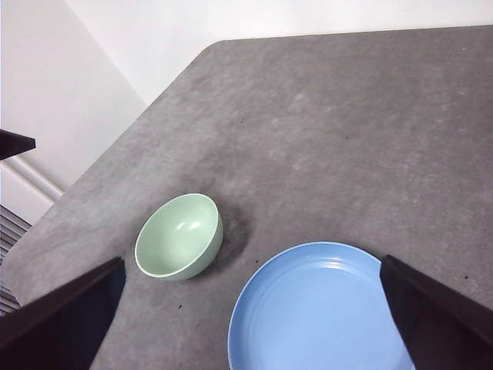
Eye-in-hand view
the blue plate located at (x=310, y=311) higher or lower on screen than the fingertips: lower
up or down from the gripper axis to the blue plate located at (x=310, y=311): down
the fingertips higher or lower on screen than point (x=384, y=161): lower
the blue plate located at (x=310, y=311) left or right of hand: right
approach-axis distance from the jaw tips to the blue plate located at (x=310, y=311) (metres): 0.211
